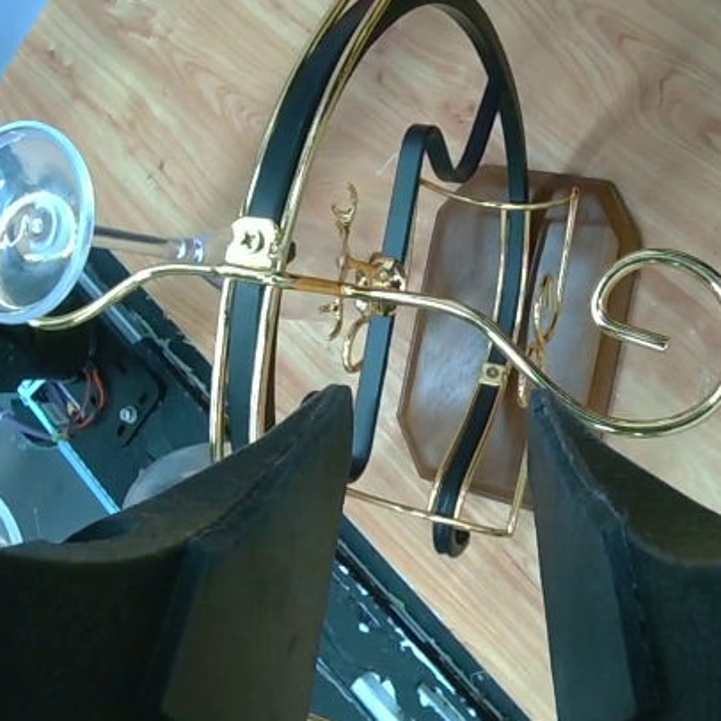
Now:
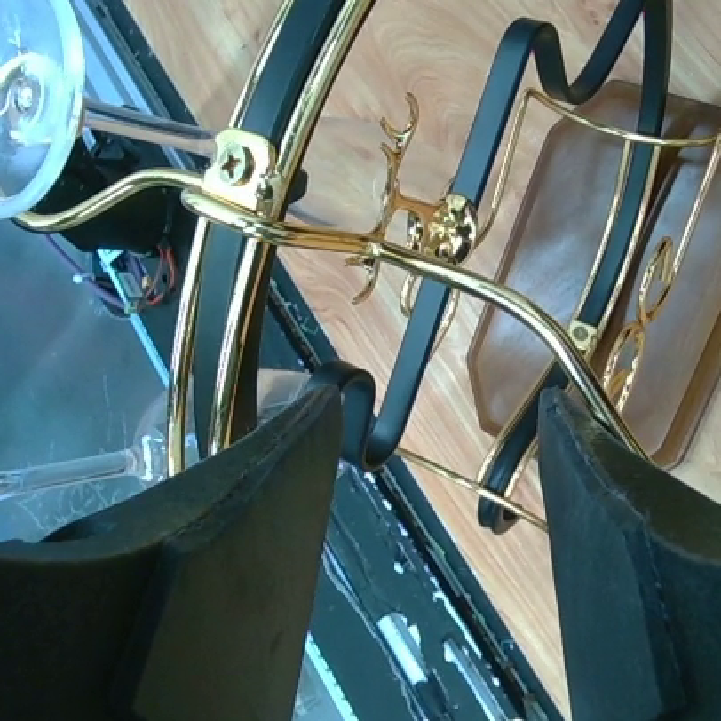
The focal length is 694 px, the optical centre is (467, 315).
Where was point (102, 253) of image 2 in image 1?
[21, 388]
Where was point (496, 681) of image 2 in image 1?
[472, 711]
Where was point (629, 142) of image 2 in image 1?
[505, 211]
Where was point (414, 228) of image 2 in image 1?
[362, 282]
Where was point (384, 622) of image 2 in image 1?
[358, 685]
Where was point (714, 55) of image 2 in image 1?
[559, 137]
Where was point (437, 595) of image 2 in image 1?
[405, 644]
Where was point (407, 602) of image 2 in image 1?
[377, 659]
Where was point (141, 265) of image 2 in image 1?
[64, 392]
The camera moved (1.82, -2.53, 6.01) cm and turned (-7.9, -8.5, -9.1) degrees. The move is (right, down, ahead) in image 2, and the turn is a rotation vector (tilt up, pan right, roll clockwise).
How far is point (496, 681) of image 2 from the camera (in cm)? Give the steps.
In image 1: (472, 711)
Lens distortion: small
With the camera's turn undone = (472, 711) rotated by (7.9, 8.5, 9.1) degrees = (520, 599)
Parallax in y = 599 - 681 = -82 px
Pixels from centre = 599 - 315 = 284 px
Depth = (focal length * move down - pixels from centre * move ahead) / parallax = (694 * (-2.53) - 284 * 6.01) / (-82) = (-1755.82 - 1706.84) / (-82) = -3462.66 / (-82) = 42.2 cm
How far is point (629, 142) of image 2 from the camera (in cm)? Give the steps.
In image 1: (505, 211)
Lens distortion: small
With the camera's turn undone = (505, 211) rotated by (7.9, 8.5, 9.1) degrees = (637, 124)
Parallax in y = 124 - 142 = -18 px
Pixels from centre = 124 - 315 = -191 px
Depth = (focal length * move down - pixels from centre * move ahead) / parallax = (694 * (-2.53) - (-191) * 6.01) / (-18) = (-1755.82 - (-1147.91)) / (-18) = -607.91 / (-18) = 33.8 cm
